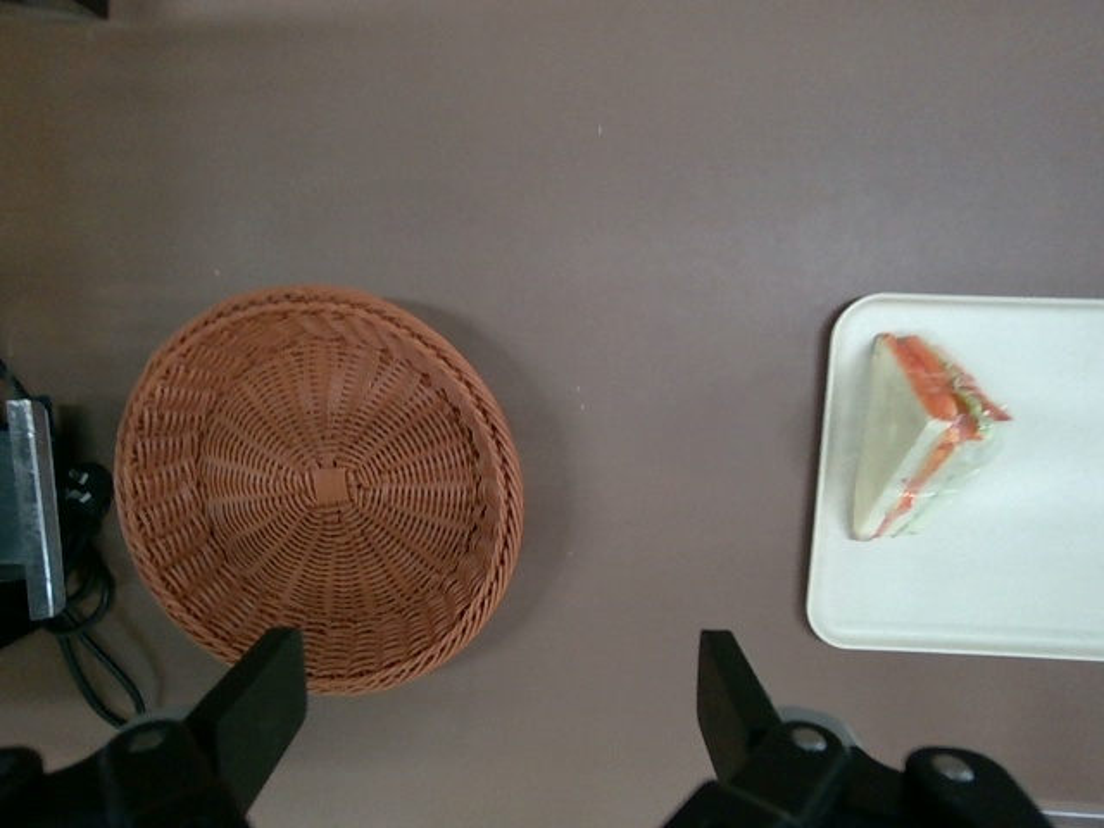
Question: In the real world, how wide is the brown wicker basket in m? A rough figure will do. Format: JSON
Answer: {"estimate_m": 0.29}

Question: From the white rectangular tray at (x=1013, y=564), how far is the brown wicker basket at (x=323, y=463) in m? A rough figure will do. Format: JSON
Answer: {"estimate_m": 0.53}

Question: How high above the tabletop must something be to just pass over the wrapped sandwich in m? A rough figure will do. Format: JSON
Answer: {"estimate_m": 0.09}

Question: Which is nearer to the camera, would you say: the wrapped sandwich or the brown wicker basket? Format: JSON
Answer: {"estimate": "wrapped sandwich"}

